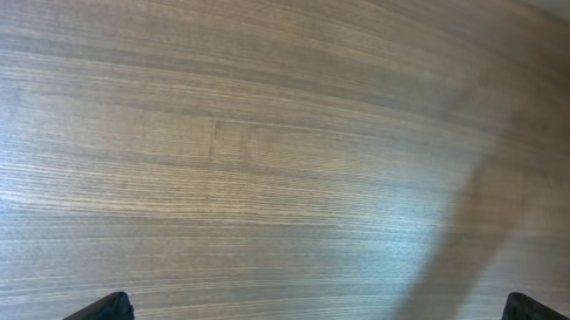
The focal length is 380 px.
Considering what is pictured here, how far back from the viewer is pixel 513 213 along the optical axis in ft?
1.765

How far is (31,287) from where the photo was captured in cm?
32.5

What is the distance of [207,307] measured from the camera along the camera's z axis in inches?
14.58

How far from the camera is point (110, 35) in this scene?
37.3cm

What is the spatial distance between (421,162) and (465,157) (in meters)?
0.080

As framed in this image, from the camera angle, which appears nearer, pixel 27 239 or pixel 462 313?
pixel 27 239

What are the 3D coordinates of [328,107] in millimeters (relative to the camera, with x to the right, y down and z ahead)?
(52, -61, 446)

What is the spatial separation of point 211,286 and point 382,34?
1.198ft

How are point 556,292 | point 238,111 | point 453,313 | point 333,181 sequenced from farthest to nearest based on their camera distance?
point 556,292, point 453,313, point 333,181, point 238,111

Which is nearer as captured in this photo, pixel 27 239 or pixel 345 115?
pixel 27 239

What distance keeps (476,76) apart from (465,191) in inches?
6.85

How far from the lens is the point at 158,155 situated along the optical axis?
373 millimetres

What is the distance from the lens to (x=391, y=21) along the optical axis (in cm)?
49.5

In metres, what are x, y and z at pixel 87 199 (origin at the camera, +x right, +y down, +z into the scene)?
(-0.172, 0.035, 0.348)

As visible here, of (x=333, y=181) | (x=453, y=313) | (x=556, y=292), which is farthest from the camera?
(x=556, y=292)

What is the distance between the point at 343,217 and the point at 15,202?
0.307 meters

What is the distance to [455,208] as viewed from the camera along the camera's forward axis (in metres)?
0.498

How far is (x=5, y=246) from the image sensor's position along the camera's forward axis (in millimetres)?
323

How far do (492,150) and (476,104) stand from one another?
7.1 cm

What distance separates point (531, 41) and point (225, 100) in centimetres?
52.5

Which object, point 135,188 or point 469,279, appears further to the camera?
point 469,279

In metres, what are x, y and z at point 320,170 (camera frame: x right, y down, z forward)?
(0.042, 0.012, 0.432)

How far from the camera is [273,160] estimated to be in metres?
0.413
